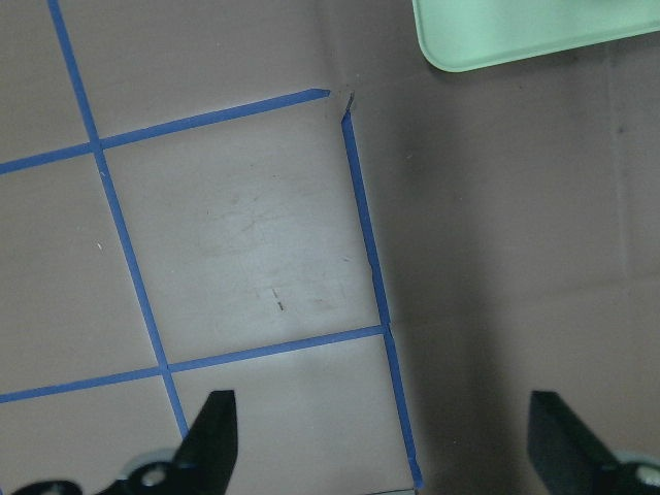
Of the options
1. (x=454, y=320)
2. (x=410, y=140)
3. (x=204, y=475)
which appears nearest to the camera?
(x=204, y=475)

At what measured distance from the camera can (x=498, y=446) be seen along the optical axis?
51.8 centimetres

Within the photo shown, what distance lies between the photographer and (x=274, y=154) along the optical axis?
45.5 centimetres

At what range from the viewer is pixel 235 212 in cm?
46.9

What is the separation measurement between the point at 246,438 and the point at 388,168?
0.327 m

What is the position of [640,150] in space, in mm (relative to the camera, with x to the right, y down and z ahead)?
(281, -90, 446)

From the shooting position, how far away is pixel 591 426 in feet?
1.674

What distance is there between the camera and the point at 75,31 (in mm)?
434

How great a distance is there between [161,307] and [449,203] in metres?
0.308

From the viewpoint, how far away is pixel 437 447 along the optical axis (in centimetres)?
52.0

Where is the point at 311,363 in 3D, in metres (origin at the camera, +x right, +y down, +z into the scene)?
(-0.028, 0.121, 0.503)

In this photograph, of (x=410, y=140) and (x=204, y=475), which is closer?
(x=204, y=475)

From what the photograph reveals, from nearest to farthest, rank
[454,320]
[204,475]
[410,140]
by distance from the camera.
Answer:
[204,475], [410,140], [454,320]

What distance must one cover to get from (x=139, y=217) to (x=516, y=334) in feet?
1.294

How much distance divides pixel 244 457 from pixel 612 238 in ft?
1.458

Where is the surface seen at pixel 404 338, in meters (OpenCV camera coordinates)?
(0.067, 0.094, 0.494)

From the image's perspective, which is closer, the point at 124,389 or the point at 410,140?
the point at 410,140

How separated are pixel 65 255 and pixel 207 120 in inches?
7.96

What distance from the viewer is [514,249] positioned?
47.0 cm

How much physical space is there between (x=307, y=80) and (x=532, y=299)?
30.4 centimetres

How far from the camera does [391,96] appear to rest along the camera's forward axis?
1.446ft

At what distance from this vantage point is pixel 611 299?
47.9 centimetres

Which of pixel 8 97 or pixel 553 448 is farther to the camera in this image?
pixel 8 97
